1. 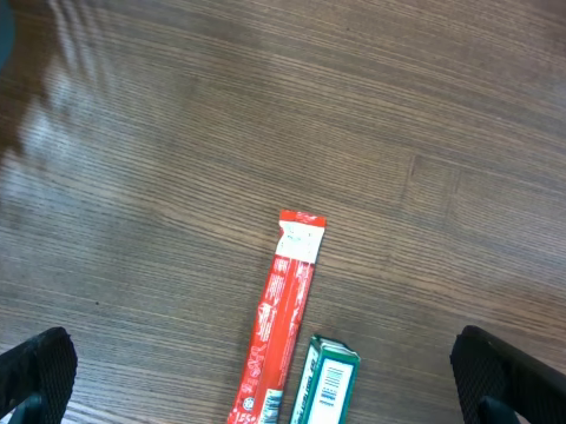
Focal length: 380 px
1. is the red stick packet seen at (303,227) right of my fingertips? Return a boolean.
True
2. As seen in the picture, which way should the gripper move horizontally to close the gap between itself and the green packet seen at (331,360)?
Right.
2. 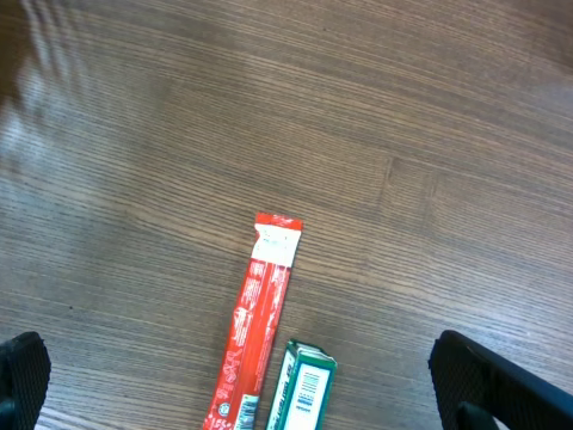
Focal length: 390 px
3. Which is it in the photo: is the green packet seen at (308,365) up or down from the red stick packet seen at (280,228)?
Down.
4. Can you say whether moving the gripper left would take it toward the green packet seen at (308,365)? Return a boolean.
False
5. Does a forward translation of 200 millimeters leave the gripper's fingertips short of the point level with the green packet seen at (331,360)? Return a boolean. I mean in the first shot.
False
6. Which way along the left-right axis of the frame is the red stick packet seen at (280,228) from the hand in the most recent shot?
Right.
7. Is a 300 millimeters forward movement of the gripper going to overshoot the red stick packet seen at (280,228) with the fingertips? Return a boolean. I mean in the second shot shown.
True
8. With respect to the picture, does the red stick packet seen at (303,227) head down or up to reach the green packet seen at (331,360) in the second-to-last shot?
Down.
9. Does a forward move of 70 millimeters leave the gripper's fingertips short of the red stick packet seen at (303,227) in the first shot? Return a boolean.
True
